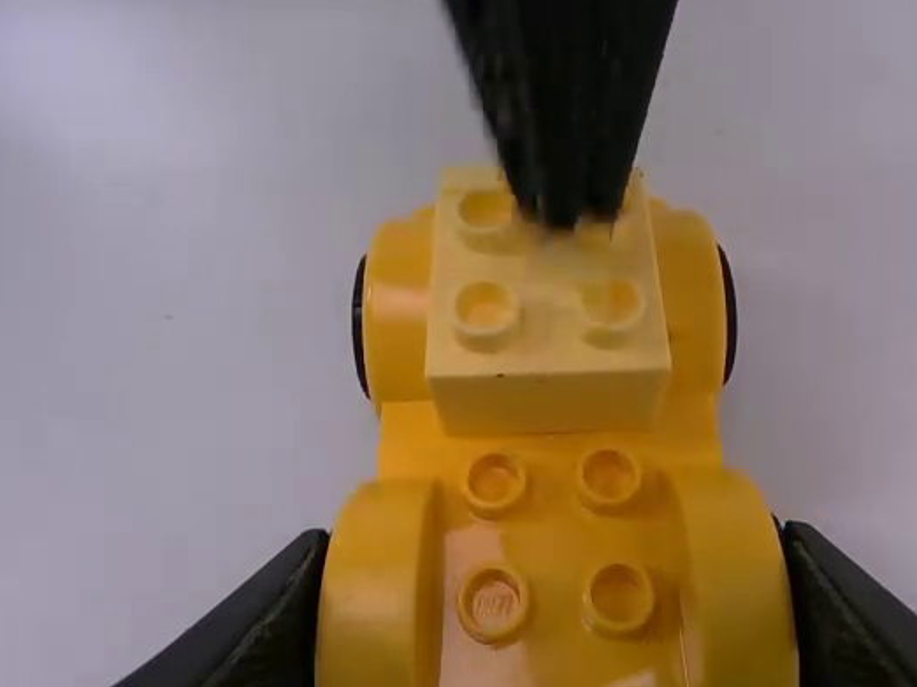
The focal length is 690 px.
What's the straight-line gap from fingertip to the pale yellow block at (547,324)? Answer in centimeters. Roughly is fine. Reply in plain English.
Roughly 3 cm.

